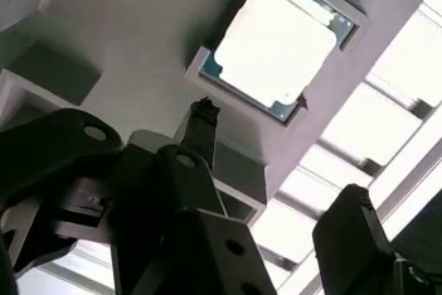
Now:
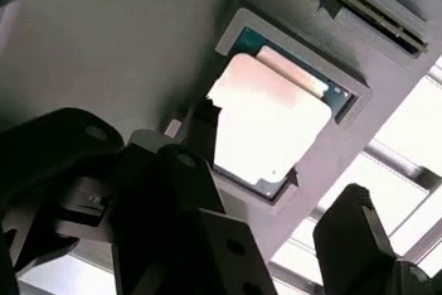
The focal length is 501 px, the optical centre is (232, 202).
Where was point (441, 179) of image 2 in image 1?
[433, 109]
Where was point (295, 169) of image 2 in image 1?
[304, 95]
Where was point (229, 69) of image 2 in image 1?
[249, 1]
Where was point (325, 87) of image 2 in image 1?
[331, 17]
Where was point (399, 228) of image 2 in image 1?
[394, 159]
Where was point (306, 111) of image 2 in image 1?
[315, 38]
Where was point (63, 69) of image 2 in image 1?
[106, 5]
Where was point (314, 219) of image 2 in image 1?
[320, 148]
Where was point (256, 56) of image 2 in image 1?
out of view
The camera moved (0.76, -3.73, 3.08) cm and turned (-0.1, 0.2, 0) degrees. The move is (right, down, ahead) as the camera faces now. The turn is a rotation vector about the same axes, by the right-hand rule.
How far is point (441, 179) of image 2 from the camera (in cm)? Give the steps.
In image 1: (433, 109)
Lens distortion: small
With the camera's turn undone = (433, 109) rotated by (0.1, -0.2, 0) degrees = (431, 108)
Disparity in y = 108 - 179 = -71 px
Pixels from centre = 108 - 202 = -94 px
Depth = (focal length * move down - pixels from centre * move ahead) / disparity = (501 * (-3.73) - (-94) * 3.08) / (-71) = (-1868.73 - (-289.52)) / (-71) = -1579.21 / (-71) = 22.2 cm
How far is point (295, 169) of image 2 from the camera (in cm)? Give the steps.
In image 1: (304, 95)
Lens distortion: small
With the camera's turn undone = (304, 95) rotated by (0.1, -0.2, 0) degrees = (302, 94)
Disparity in y = 94 - 169 = -75 px
Pixels from centre = 94 - 202 = -108 px
Depth = (focal length * move down - pixels from centre * move ahead) / disparity = (501 * (-3.73) - (-108) * 3.08) / (-75) = (-1868.73 - (-332.64)) / (-75) = -1536.09 / (-75) = 20.5 cm
